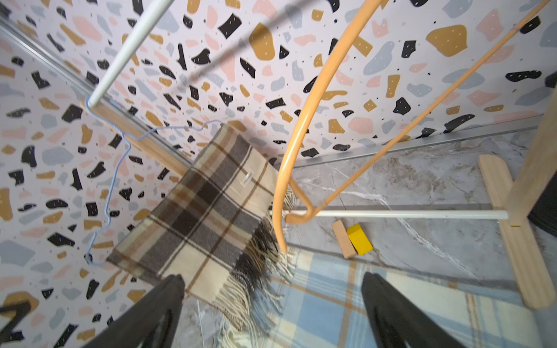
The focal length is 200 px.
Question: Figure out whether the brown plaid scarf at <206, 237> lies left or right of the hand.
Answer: Left.

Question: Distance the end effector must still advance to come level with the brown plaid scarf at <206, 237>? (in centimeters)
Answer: 29.5 cm.

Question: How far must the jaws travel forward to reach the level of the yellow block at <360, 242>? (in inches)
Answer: 8.9 in.

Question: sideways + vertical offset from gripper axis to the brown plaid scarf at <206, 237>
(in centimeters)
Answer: Left by 16.9 cm and down by 25.5 cm.

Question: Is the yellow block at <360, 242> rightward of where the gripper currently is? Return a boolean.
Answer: True

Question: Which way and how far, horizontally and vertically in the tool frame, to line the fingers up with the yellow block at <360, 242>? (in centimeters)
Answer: Right by 16.7 cm and down by 19.7 cm.

